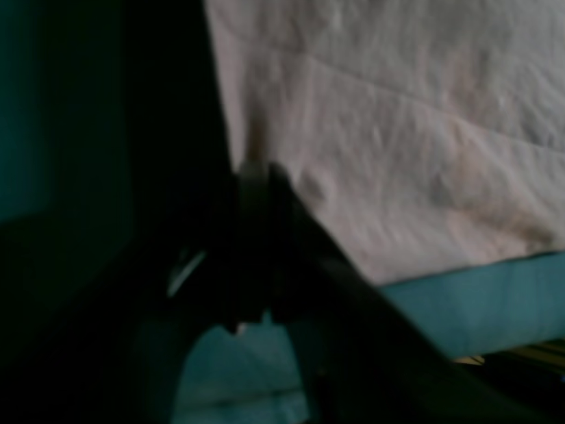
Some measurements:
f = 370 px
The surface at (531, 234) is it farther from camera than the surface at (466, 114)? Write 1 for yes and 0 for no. 1
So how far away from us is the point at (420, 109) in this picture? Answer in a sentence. The point at (420, 109) has a depth from the camera of 0.170 m.
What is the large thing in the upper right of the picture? A pale piece of cloth
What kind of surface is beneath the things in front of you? It is a blue-green, teal-coloured surface.
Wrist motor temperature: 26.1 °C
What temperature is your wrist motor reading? 26.1 °C
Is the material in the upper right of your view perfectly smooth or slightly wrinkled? Slightly wrinkled
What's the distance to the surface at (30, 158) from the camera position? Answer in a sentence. The camera's distance to the surface at (30, 158) comes out to 0.085 m.
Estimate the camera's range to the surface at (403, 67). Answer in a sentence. The surface at (403, 67) lies at roughly 0.162 m from the camera.
